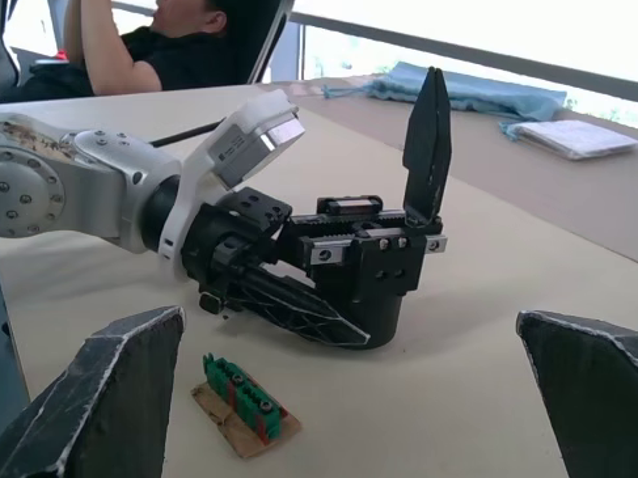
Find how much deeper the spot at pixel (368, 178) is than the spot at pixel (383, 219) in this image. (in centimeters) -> about 22.9 cm
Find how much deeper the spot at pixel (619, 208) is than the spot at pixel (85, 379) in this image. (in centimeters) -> about 39.2 cm
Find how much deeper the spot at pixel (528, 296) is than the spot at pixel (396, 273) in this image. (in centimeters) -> about 7.2 cm
